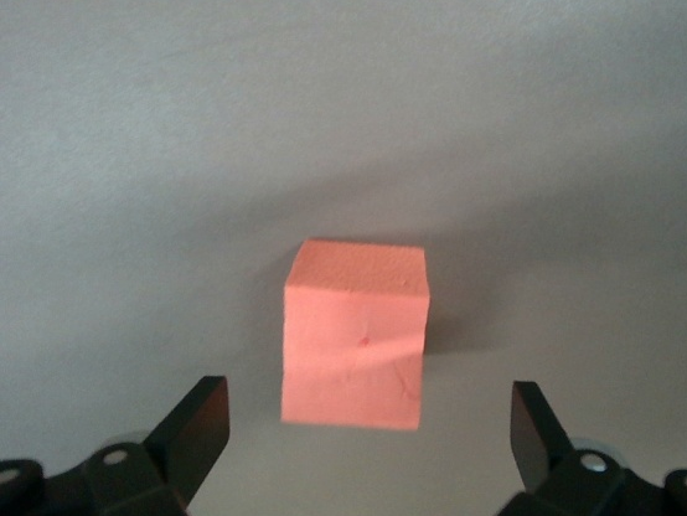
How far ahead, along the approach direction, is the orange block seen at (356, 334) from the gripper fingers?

approx. 2.7 cm

